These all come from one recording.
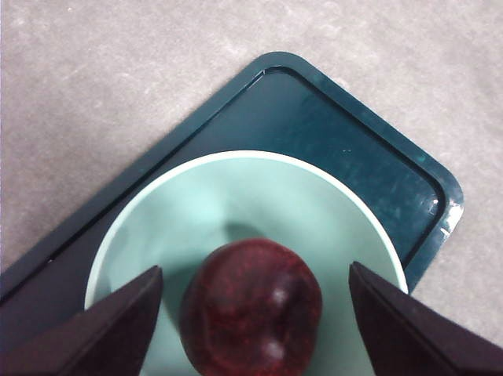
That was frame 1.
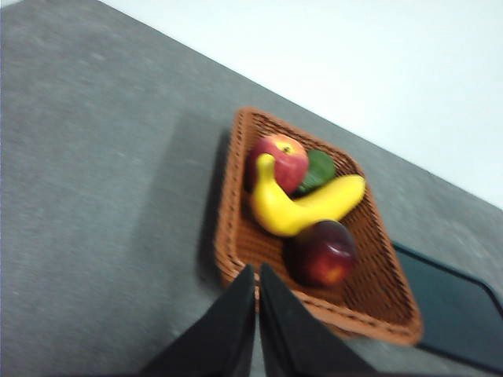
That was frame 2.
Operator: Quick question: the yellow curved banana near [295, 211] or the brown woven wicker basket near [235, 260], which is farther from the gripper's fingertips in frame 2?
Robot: the yellow curved banana
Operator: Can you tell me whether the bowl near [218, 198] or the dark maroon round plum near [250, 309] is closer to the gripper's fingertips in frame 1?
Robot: the dark maroon round plum
